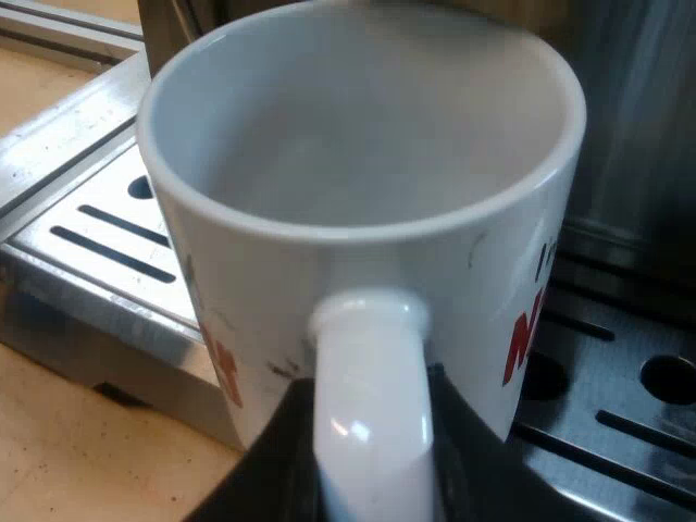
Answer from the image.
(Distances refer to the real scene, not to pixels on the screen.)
As the crow flies, the point at (x=198, y=349) to the point at (x=674, y=321) is seventeen centimetres.
The z-distance from the camera to the point at (x=674, y=321) is twenty-three centimetres.
In this image, the depth of the point at (x=622, y=138) is roughly twenty-two centimetres.
